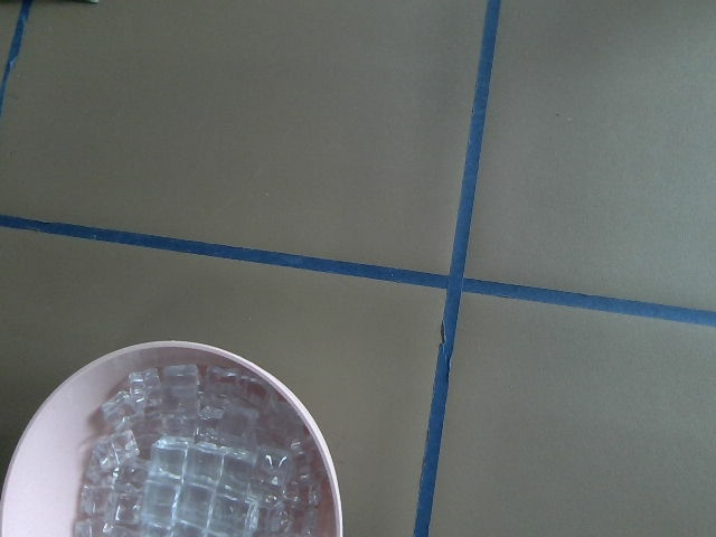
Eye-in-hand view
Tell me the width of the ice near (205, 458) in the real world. Something like 2.2 cm.
